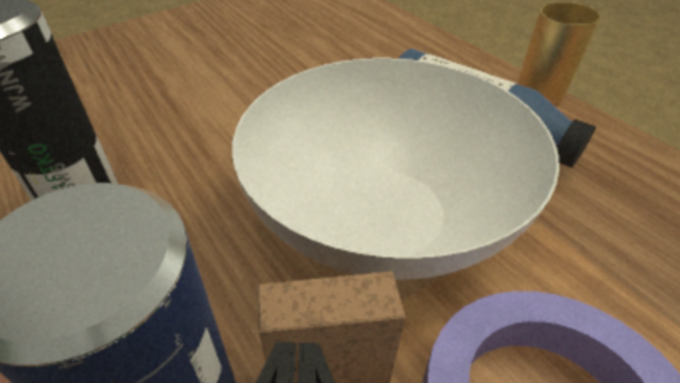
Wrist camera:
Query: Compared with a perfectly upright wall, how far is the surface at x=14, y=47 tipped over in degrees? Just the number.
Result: 0
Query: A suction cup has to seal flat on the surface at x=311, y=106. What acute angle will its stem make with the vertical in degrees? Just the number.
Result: 61
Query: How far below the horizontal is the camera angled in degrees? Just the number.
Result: 43
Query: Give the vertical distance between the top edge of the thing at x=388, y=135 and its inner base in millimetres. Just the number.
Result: 60
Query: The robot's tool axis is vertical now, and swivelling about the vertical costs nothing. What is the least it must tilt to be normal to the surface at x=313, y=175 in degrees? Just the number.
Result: 34
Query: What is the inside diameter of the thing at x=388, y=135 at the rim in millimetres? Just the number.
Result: 174
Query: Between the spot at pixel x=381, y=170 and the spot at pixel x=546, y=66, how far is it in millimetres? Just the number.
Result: 156
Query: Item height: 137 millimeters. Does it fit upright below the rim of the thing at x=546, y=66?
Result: No.
